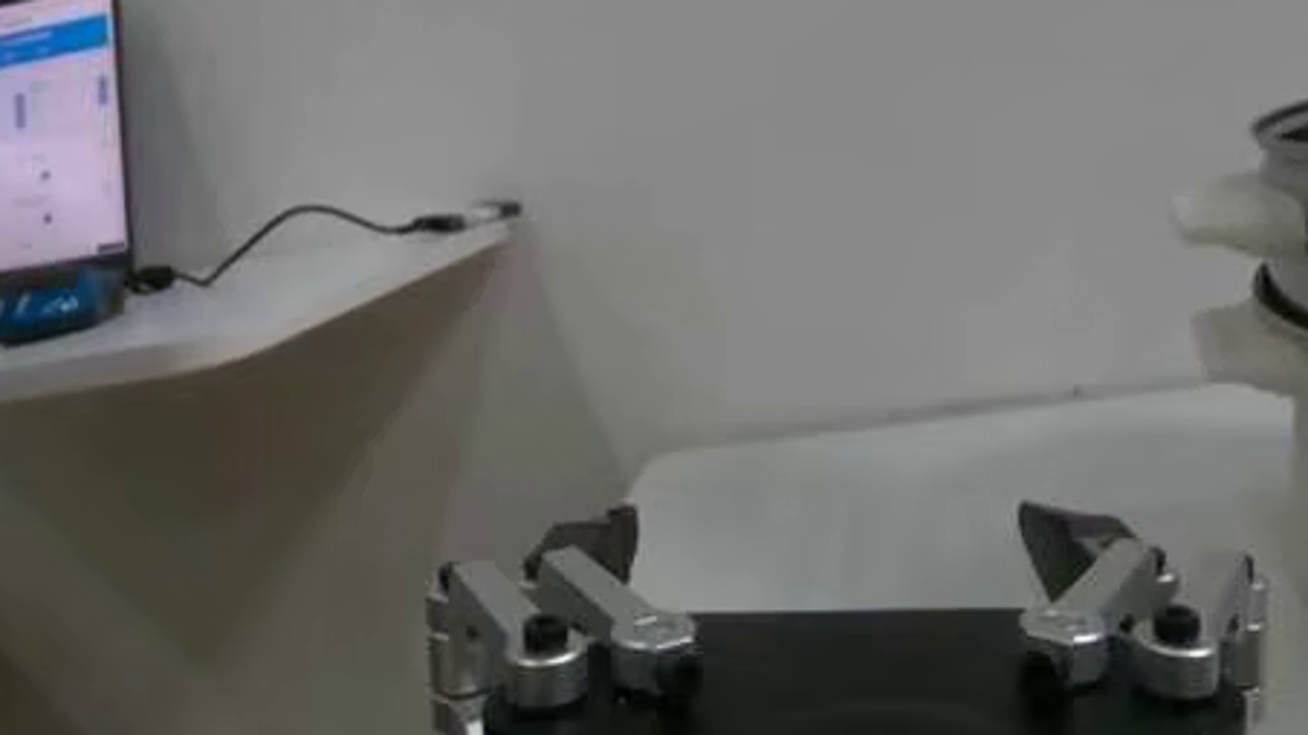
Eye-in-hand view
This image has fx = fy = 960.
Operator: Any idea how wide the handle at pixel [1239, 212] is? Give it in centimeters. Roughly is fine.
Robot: Approximately 5 cm
